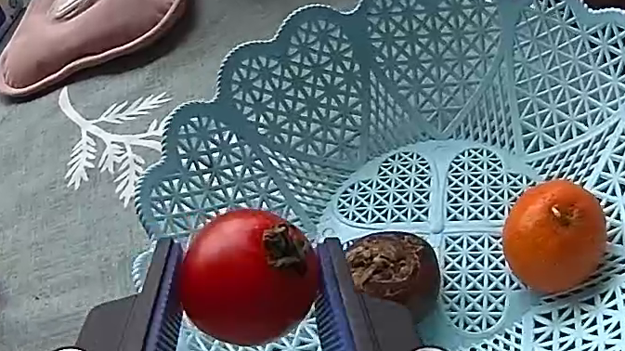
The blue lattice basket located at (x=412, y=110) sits 26.7 cm from the camera.
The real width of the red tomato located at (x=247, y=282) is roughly 2.6 cm.
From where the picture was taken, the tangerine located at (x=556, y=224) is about 16.7 cm away.
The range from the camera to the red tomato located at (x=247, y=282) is 10.3 cm.
